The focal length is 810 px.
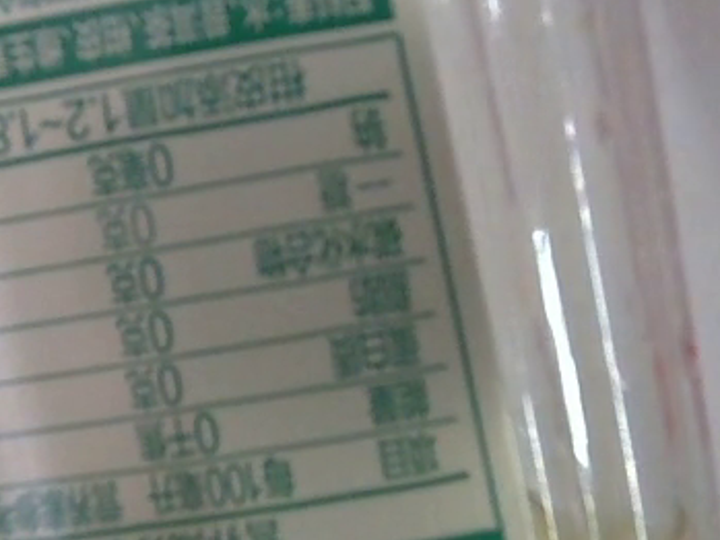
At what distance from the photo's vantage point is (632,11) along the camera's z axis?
0.372 ft

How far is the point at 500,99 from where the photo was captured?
0.115 metres

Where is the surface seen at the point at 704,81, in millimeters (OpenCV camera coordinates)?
(46, -26, 114)

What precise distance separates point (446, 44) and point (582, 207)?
29mm

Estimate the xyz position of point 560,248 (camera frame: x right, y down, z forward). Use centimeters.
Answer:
(2.8, -0.3, 11.7)

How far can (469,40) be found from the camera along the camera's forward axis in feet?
0.374

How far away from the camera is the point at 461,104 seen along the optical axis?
115mm

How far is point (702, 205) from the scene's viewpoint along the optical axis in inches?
4.53

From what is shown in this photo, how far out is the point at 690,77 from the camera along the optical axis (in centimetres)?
11.4

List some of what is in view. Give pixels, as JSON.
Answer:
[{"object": "green-labelled bottle", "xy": [172, 268]}]

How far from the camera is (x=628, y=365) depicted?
117 mm

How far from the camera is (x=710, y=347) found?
4.58 inches

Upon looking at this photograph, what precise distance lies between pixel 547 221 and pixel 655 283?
0.054ft

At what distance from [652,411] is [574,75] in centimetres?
4.8
